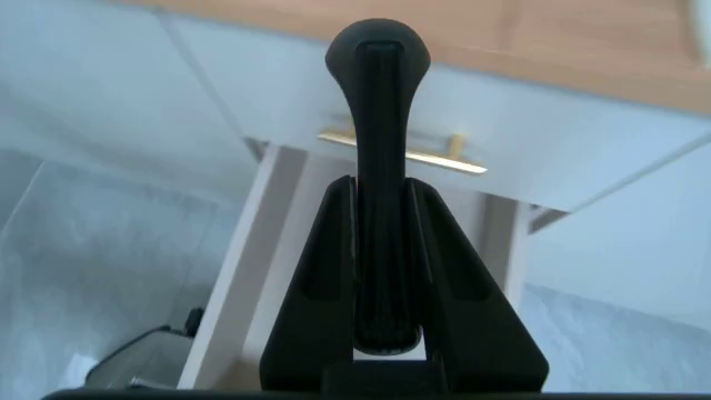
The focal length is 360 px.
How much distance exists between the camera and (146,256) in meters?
0.961

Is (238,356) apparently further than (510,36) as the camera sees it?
Yes

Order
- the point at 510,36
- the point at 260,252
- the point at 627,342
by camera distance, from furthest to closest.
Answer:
the point at 627,342 → the point at 260,252 → the point at 510,36

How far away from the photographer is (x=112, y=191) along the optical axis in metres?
1.017

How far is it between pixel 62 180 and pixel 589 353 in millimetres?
1458

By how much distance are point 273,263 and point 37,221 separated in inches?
34.14

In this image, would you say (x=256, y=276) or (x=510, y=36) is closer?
(x=510, y=36)

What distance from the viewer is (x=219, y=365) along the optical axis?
49.2 cm

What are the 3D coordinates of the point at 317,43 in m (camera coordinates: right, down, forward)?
(-0.024, -0.099, 0.233)

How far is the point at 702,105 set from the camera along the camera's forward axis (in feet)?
0.660

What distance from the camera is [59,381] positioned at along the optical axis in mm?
914

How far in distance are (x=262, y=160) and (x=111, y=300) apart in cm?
74.3

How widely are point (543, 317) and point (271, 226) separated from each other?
696 millimetres

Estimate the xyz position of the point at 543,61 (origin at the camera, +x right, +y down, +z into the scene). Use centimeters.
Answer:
(10.6, -7.6, 20.1)

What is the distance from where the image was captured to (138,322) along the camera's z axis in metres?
0.920

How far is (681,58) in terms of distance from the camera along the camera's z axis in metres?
0.199

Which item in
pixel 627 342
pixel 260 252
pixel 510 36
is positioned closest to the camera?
pixel 510 36

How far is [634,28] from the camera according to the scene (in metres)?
0.205

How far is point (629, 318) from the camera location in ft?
2.750

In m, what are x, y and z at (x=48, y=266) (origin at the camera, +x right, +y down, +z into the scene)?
(-0.832, 0.185, 0.975)

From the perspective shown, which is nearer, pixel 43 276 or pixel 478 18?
pixel 478 18

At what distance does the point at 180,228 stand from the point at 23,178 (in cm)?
47.7

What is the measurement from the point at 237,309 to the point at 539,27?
1.573 feet
